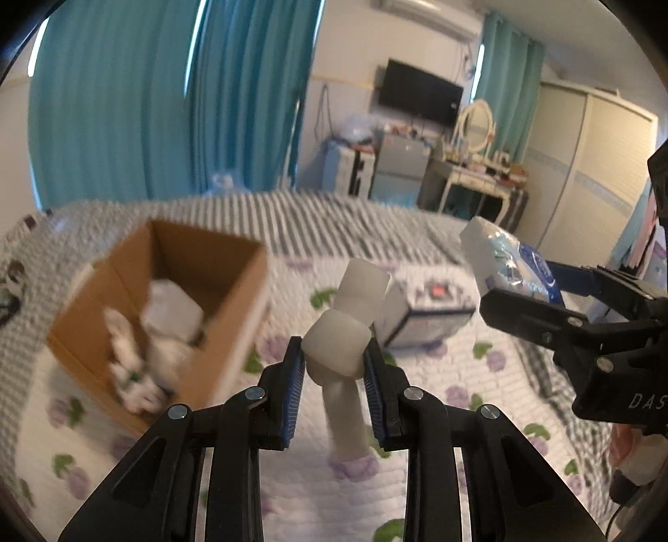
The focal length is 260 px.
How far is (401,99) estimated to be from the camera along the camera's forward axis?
1.617m

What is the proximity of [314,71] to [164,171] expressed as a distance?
1310 millimetres

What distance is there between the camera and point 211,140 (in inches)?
66.70

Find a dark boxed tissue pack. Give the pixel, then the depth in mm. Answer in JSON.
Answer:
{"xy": [426, 317], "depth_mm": 272}

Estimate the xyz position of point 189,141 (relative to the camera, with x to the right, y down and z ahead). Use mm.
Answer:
(-1122, -1107, 1607)

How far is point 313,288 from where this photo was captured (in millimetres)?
376

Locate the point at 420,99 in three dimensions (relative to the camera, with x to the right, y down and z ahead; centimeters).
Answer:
(72.5, -146.2, 161.4)

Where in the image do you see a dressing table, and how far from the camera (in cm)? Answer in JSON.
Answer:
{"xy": [471, 175], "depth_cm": 170.5}

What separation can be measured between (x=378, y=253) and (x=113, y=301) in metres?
0.423

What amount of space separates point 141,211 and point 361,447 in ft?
2.086

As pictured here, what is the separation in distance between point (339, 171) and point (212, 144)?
1.082 m

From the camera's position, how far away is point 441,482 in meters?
0.043

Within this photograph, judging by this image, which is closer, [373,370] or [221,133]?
[373,370]

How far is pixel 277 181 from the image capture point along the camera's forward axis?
6.472 feet

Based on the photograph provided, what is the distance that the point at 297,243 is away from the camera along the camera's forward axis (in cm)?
44.9

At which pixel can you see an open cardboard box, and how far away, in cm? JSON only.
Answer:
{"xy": [216, 285], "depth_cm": 32.4}

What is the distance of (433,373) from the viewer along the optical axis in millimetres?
308

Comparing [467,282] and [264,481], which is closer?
[264,481]

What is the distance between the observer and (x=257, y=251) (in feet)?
0.893

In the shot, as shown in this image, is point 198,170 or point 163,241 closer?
point 163,241
